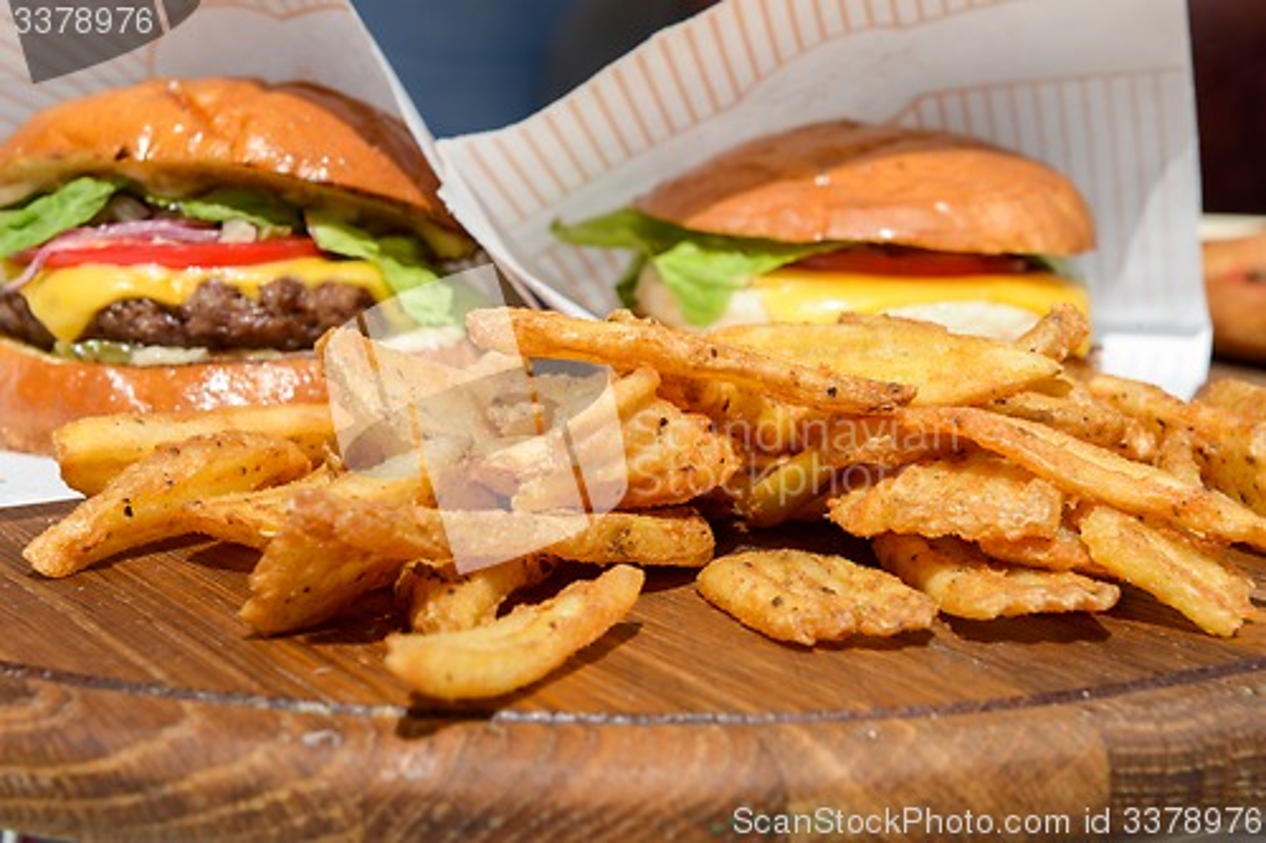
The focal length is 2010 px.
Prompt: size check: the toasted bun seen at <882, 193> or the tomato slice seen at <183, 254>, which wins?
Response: toasted bun

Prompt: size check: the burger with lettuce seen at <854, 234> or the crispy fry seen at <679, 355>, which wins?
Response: burger with lettuce

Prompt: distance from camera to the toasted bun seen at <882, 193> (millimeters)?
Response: 479

